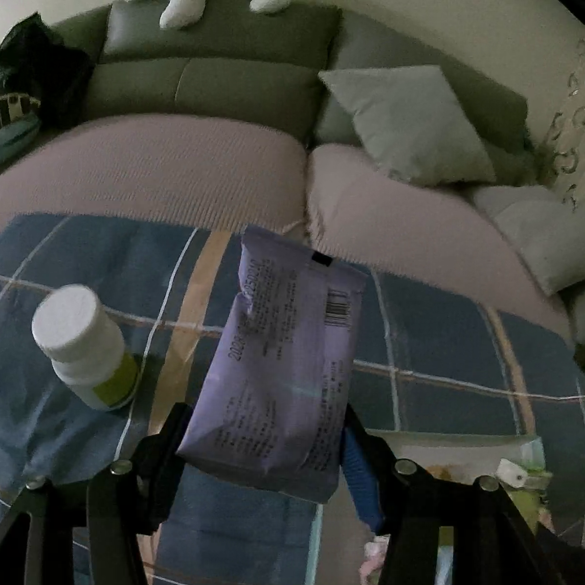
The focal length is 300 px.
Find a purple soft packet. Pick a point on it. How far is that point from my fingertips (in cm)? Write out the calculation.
Where the fingertips would meet: at (259, 411), depth: about 13.1 cm
Purple soft packet: at (286, 358), depth: about 11.1 cm
Ahead = object depth - fingertip depth = 11.1 - 13.1 = -2.0 cm
Right of the fingertips: about 1.0 cm
Down from the fingertips: about -2.5 cm
Distance = sqrt(ahead^2 + right^2 + down^2) = sqrt((-2.0)^2 + 1.0^2 + (-2.5)^2) = 3.4 cm
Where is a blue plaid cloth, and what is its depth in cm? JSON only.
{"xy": [16, 402], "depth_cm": 20.0}
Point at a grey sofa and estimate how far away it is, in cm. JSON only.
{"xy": [212, 80], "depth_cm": 61.7}
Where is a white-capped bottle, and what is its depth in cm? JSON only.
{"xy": [85, 344], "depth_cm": 15.7}
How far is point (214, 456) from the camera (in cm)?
9.3
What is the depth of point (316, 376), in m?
0.110
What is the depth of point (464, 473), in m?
0.223
